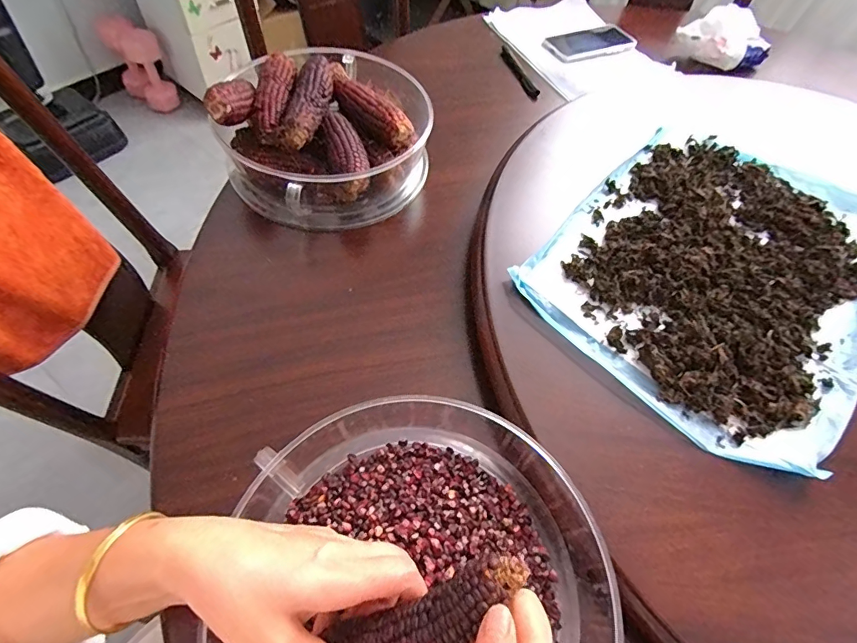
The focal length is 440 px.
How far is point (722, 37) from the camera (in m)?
0.740
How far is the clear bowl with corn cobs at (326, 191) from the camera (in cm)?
52.6
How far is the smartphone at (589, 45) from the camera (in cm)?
78.4
